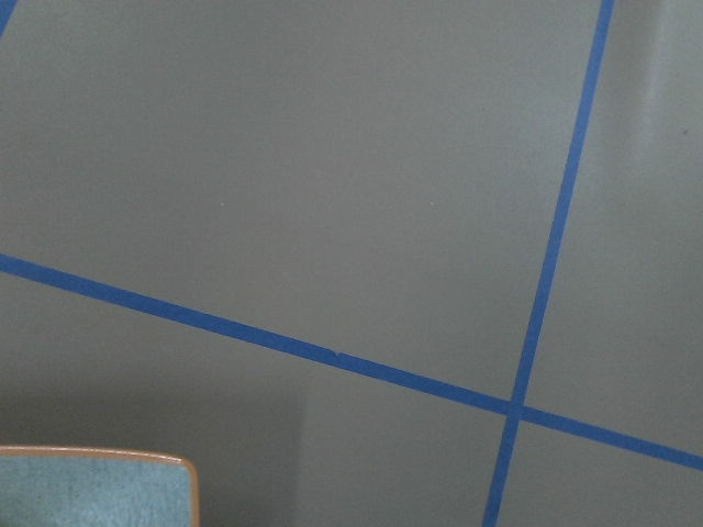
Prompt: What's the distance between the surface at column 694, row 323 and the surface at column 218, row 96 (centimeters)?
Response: Around 39.3 centimeters

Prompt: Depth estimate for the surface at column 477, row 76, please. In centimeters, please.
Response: Around 38.1 centimeters

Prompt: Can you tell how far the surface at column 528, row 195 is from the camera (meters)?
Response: Around 0.378 meters

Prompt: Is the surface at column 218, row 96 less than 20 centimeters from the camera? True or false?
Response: False

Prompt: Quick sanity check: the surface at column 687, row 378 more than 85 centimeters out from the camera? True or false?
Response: False

